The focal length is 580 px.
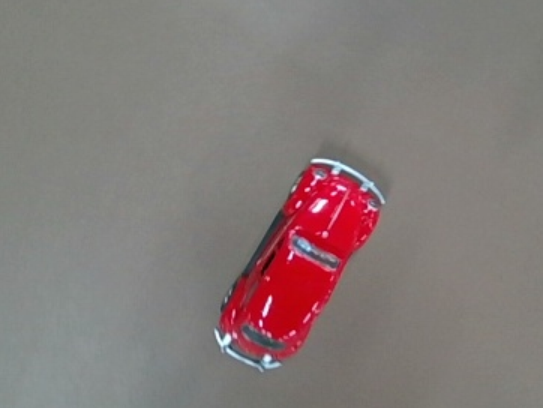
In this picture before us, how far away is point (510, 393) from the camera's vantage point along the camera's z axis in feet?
1.074

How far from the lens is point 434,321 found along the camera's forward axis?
1.046 feet

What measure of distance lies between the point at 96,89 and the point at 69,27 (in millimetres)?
30

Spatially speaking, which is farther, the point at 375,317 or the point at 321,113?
the point at 375,317

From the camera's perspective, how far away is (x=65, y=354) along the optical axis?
31.9cm

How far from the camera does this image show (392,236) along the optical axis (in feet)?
1.017

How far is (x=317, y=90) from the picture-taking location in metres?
0.295

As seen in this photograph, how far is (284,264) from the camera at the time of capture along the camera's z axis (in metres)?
0.279

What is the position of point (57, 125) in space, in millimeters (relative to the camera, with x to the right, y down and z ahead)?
(-105, -38, 296)

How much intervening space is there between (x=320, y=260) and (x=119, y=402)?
14.4 cm

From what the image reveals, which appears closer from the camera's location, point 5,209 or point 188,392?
point 5,209

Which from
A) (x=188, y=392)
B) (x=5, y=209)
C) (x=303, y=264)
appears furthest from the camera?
(x=188, y=392)

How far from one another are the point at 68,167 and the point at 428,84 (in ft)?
0.612

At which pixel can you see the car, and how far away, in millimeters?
(300, 263), 279 millimeters

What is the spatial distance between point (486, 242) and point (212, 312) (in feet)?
0.508

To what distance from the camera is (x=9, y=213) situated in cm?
30.4

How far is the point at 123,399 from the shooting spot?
324 millimetres

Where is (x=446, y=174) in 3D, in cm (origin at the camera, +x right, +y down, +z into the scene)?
(9.3, -1.5, 30.4)
